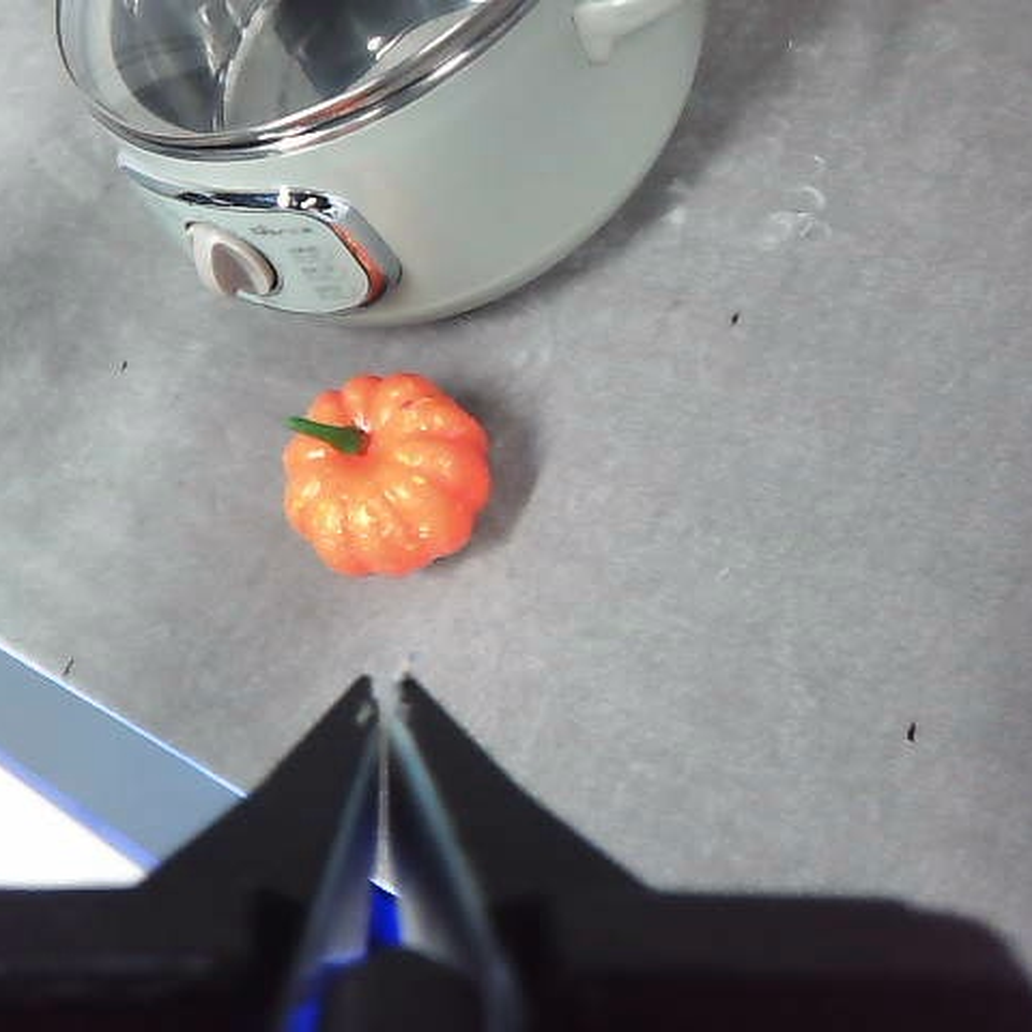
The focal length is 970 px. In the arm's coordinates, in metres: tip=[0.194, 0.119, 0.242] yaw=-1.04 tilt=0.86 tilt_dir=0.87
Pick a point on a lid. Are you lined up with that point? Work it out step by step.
Lid: at (218, 76)
Going straight down, the gripper lands at: (624, 857)
Error right in the picture ≈ -0.151 m
Error up in the picture ≈ 0.354 m
Picture right, in the arm's axes = (cos(yaw), sin(yaw)) = (cos(-1.04), sin(-1.04)) = (0.506, -0.862)
Picture up, in the arm's axes = (-sin(yaw), cos(yaw)) = (0.862, 0.506)
Move = error right × picture right + error up × picture up = -0.151 × (0.506, -0.862) + 0.354 × (0.862, 0.506) = (0.229, 0.309) m
New position = tip + move = (0.194, 0.119) + (0.229, 0.309) = (0.423, 0.428) m
Length of the move = √(0.229² + 0.309²) = 0.385 m
Lined up (within 0.02 m)? 0.385 ≥ 0.02, so no
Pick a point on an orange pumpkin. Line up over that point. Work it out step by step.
Orange pumpkin: at (390, 478)
Going straight down, the gripper lands at: (624, 857)
Error right in the picture ≈ -0.067 m
Error up in the picture ≈ 0.131 m
Picture right, in the arm's axes = (cos(yaw), sin(yaw)) = (cos(-1.04), sin(-1.04)) = (0.506, -0.862)
Picture up, in the arm's axes = (-sin(yaw), cos(yaw)) = (0.862, 0.506)
Move = error right × picture right + error up × picture up = -0.067 × (0.506, -0.862) + 0.131 × (0.862, 0.506) = (0.079, 0.124) m
New position = tip + move = (0.194, 0.119) + (0.079, 0.124) = (0.273, 0.243) m
Length of the move = √(0.079² + 0.124²) = 0.147 m
Lined up already (within 0.02 m)? 0.147 ≥ 0.02, so no
